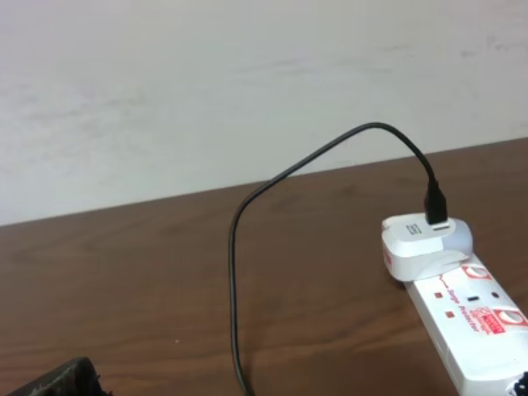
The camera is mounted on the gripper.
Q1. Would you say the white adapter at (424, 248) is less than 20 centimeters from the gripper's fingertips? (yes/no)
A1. No

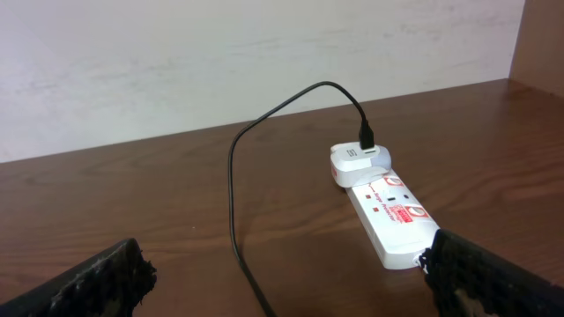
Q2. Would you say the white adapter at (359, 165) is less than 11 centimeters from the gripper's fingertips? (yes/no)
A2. No

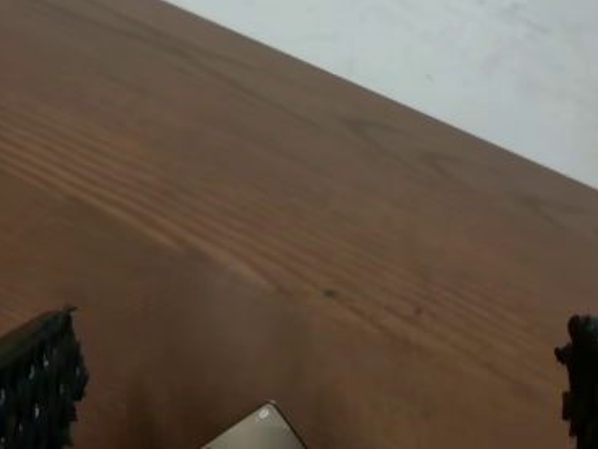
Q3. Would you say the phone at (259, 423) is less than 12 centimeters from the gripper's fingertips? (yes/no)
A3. No

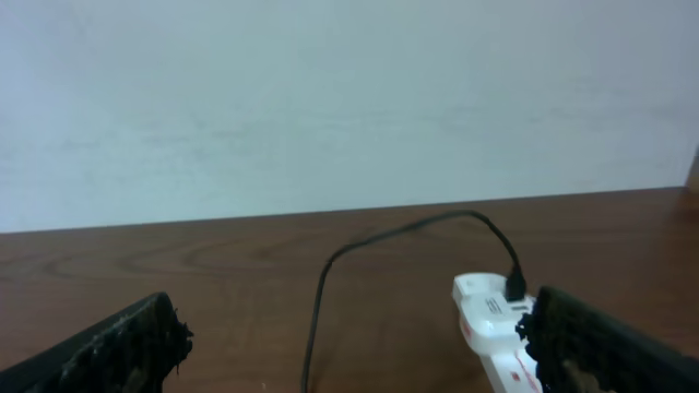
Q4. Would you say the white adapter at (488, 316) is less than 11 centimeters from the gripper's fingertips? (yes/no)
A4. No

